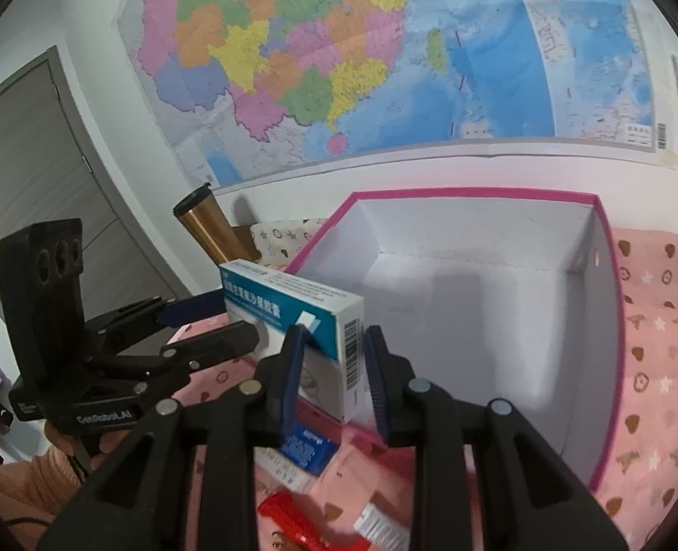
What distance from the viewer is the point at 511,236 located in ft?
0.845

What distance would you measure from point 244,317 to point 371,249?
25.1cm

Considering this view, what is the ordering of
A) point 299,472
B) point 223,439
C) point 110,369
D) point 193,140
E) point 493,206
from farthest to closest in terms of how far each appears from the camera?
point 193,140
point 493,206
point 299,472
point 110,369
point 223,439

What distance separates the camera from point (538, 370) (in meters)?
0.193

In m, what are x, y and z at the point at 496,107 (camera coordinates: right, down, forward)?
(0.159, -0.166, 0.206)

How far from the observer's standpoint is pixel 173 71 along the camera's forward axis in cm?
37.6

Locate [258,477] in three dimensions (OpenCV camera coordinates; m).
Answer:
(-0.081, 0.209, 0.221)

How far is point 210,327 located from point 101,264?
108.4 cm

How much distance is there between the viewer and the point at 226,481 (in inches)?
1.73

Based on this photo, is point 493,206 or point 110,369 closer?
point 110,369

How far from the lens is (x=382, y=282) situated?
363mm

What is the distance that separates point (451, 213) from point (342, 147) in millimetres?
170

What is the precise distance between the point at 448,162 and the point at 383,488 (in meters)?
0.339

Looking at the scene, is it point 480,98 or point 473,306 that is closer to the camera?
point 480,98

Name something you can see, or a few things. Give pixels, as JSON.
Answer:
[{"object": "white bottle", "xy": [382, 530]}, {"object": "pink patterned cloth", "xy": [659, 343]}]

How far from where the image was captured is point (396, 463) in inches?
7.71

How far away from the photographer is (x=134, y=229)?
1.111m

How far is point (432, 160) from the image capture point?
0.967 ft
